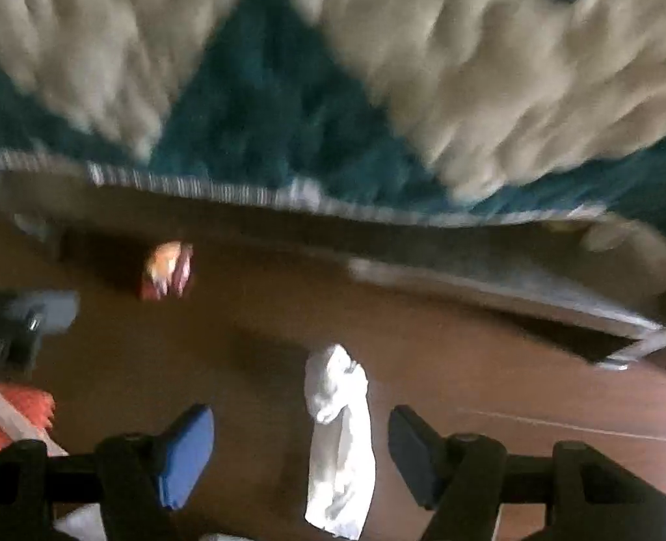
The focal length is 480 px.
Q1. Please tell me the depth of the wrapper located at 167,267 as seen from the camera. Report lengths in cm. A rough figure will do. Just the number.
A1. 40

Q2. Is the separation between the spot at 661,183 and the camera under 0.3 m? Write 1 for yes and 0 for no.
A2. 1

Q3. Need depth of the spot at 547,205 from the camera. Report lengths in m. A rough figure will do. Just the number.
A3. 0.19

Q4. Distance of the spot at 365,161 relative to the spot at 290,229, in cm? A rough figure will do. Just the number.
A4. 16

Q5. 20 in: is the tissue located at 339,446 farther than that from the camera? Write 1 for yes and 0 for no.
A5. 0

